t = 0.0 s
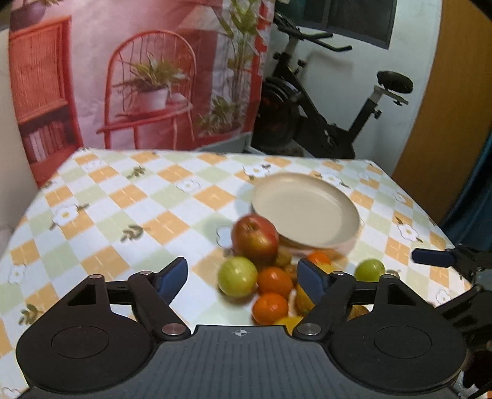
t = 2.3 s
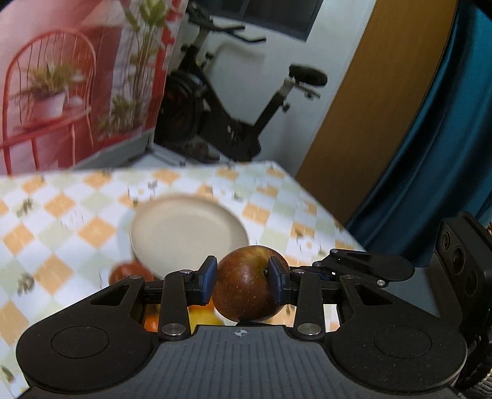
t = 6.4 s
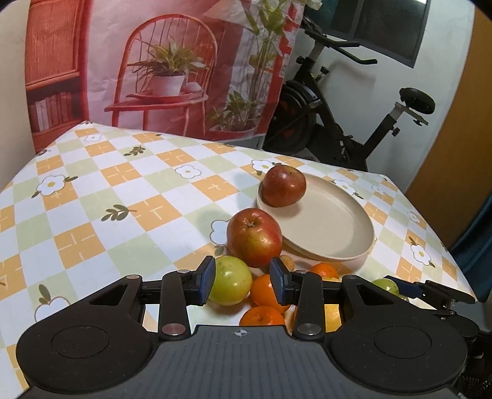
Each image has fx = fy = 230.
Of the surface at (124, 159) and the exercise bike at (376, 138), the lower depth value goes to the surface at (124, 159).
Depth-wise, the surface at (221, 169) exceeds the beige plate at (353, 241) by 89 mm.
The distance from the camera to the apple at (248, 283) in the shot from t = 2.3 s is 143 mm.
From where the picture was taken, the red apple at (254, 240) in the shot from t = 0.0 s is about 269 mm away.
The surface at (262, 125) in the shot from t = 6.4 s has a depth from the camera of 1315 mm.
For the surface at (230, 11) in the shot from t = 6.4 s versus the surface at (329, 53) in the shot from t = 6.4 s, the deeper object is the surface at (329, 53) in the shot from t = 6.4 s.
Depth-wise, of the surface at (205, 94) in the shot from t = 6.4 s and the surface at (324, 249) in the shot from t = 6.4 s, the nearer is the surface at (324, 249) in the shot from t = 6.4 s.
